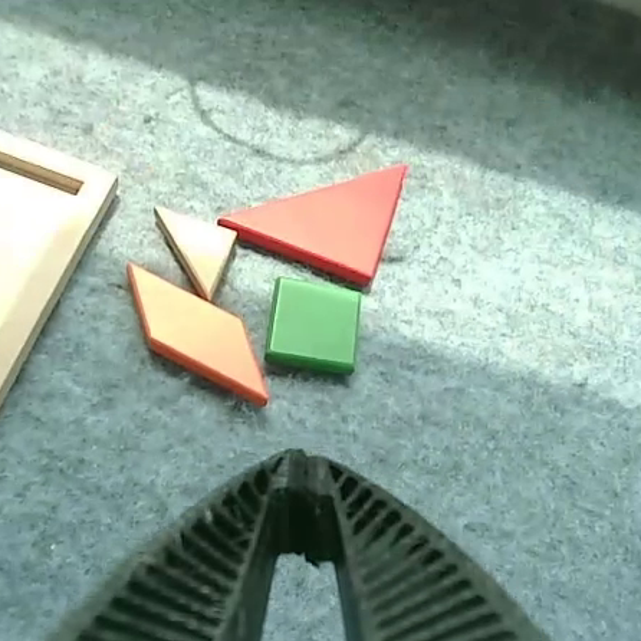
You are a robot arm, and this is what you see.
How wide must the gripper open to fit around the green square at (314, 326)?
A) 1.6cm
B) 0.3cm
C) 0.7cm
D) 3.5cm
D
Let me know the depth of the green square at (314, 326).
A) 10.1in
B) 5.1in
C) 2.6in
A
